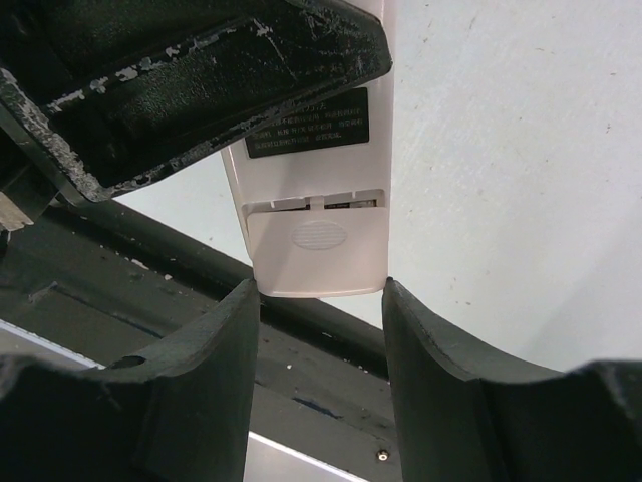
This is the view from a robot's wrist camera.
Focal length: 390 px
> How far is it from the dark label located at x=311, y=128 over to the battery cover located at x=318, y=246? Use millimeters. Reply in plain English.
They're about 43 millimeters apart.
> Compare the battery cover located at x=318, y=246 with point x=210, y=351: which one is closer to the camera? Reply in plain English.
Point x=210, y=351, it seems.
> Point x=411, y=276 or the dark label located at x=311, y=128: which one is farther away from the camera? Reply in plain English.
That's point x=411, y=276.
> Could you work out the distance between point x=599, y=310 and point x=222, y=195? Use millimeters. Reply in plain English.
Looks like 308 millimeters.
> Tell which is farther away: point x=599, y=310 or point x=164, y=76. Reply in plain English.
My answer is point x=599, y=310.
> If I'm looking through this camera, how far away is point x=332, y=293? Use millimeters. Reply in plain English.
Looks like 150 millimeters.
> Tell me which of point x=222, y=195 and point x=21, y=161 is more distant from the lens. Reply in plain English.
My answer is point x=222, y=195.
